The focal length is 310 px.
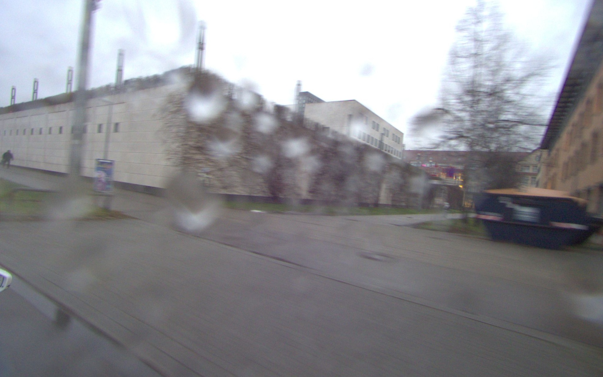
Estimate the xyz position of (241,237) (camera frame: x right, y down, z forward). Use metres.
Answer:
(-1.46, 0.92, 7.40)

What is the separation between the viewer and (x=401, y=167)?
44324mm

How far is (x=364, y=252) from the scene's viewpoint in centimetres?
698

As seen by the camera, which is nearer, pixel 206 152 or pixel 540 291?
pixel 540 291

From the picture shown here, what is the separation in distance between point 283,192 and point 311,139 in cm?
520

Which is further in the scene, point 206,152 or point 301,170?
point 301,170

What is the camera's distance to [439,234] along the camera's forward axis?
13190 mm

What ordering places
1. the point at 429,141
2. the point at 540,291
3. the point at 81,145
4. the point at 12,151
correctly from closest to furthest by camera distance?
the point at 540,291 → the point at 81,145 → the point at 429,141 → the point at 12,151

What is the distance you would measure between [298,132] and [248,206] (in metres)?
9.53

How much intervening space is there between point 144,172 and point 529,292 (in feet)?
59.9

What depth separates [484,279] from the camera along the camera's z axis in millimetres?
5476

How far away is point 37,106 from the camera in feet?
99.3

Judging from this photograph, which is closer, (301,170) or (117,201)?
(117,201)

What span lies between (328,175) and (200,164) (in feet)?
44.5

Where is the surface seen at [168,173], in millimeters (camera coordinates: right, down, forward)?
(-7145, -1208, 16461)

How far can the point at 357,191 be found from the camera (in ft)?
108

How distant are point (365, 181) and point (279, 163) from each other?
1505 cm

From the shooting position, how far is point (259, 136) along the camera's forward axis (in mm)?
20041

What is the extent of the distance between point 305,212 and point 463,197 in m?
8.32

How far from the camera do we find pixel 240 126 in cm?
1868

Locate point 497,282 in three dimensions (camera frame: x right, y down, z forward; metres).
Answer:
(3.39, 1.43, 5.38)

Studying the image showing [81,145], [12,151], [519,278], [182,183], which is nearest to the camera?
[519,278]

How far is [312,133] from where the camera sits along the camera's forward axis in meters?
25.0
